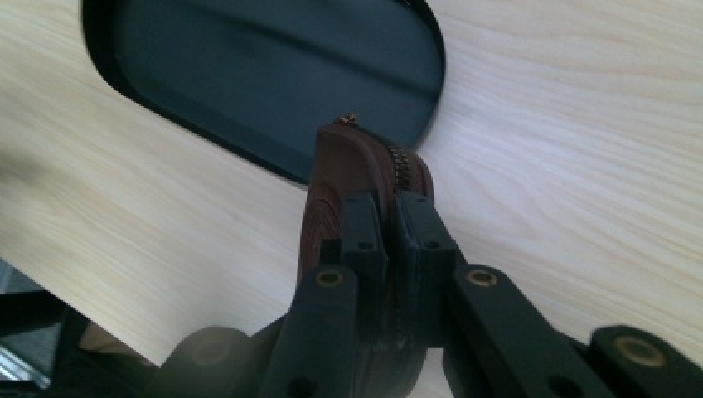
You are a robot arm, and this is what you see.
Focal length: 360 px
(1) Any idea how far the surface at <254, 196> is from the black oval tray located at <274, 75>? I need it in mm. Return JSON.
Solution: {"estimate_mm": 95}
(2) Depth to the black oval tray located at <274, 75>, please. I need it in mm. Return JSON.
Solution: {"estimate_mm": 277}
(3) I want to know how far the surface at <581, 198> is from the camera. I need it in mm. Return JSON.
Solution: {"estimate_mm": 234}
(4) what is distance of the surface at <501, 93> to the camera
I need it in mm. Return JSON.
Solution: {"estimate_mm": 243}
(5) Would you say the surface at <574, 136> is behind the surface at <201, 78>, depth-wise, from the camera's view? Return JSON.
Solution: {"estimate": false}
